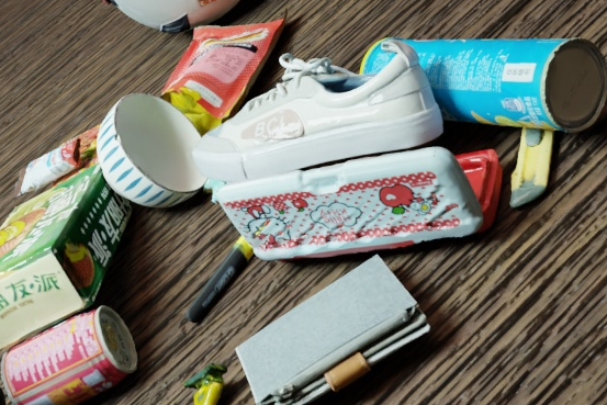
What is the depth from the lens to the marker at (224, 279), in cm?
85.7
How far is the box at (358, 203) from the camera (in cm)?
78.3
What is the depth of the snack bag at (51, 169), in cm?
107.8
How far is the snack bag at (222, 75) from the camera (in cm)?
110.8
